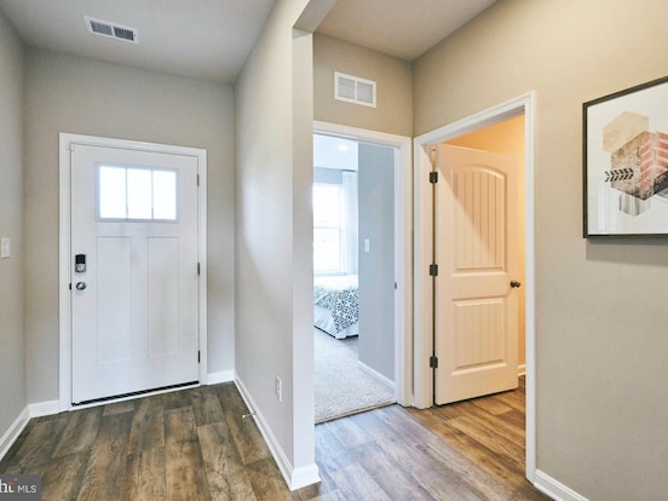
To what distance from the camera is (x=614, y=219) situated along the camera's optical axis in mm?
1450

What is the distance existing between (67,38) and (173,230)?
57.2 inches

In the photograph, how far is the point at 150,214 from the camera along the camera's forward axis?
116 inches

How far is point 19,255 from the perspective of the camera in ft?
8.11

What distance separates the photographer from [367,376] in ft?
10.5

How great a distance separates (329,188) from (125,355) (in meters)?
4.80

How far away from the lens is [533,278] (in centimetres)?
180

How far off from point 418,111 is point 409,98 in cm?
14

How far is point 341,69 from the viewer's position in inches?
97.3

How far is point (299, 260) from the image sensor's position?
181 cm

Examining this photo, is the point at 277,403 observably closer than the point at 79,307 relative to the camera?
Yes

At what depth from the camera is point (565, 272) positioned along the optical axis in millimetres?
1661

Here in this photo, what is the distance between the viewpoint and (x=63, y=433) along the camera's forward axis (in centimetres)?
237

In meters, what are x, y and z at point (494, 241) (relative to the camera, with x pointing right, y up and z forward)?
(1.27, 0.07, 2.77)

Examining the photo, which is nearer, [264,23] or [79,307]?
[264,23]

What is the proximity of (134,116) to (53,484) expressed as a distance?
247 centimetres

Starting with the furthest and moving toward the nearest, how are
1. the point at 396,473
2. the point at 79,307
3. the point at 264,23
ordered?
the point at 79,307, the point at 264,23, the point at 396,473

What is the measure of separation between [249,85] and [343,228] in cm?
458

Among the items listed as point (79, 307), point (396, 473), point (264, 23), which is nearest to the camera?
point (396, 473)

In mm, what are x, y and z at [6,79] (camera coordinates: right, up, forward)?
(-1991, 1043, 2251)

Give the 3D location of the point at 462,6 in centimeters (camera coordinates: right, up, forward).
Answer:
(77, 144, 208)

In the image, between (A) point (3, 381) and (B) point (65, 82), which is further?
(B) point (65, 82)

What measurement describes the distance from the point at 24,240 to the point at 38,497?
1.66m
